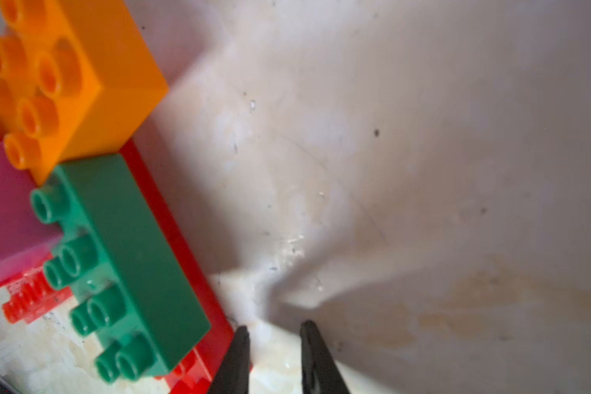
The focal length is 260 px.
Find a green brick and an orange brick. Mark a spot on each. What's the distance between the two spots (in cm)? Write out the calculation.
Green brick: pixel (115, 260), depth ≈ 7.5 cm
Orange brick: pixel (76, 87), depth ≈ 5.9 cm
Difference in the image plane ≈ 4.0 cm
Depth difference = 7.5 - 5.9 = 1.6 cm
Total distance = √(difference in the image plane² + depth difference²) = √(4.0² + 1.6²) = 4.3 cm
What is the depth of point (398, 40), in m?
0.06
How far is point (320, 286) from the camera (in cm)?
9.0
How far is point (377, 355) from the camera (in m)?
0.09
